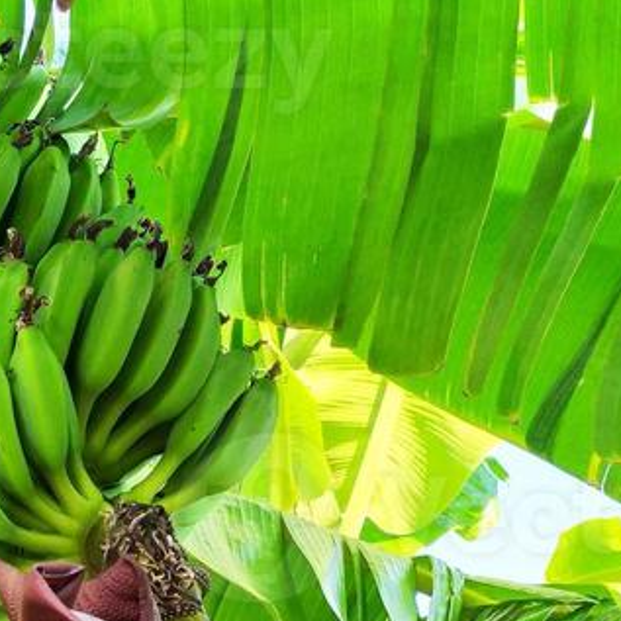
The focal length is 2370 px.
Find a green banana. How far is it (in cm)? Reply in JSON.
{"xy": [49, 420], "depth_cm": 129.3}
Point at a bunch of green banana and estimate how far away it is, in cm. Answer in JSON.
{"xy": [6, 353], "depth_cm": 130.7}
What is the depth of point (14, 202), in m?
1.392
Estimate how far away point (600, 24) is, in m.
1.522
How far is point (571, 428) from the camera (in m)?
1.743
